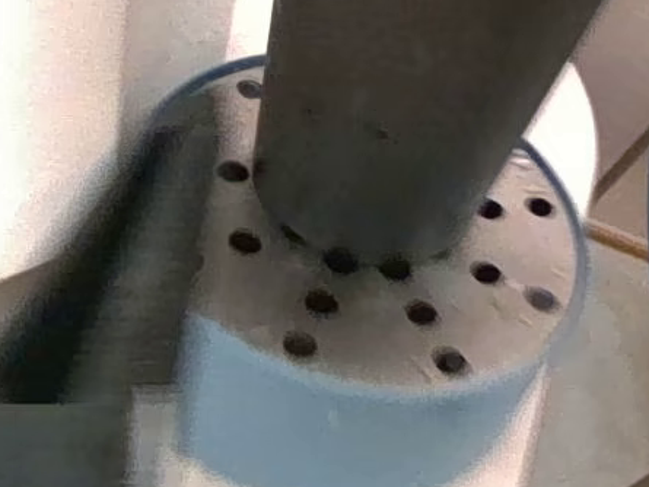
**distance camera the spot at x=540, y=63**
roughly 0.201 m

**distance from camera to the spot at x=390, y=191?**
roughly 0.227 m

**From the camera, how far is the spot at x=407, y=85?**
roughly 0.202 m

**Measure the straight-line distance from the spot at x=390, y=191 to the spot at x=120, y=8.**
roughly 0.076 m

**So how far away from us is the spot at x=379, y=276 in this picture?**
roughly 0.248 m

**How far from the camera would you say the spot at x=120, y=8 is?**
roughly 0.222 m

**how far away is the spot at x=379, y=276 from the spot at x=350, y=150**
roughly 0.041 m

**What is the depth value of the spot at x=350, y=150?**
roughly 0.221 m

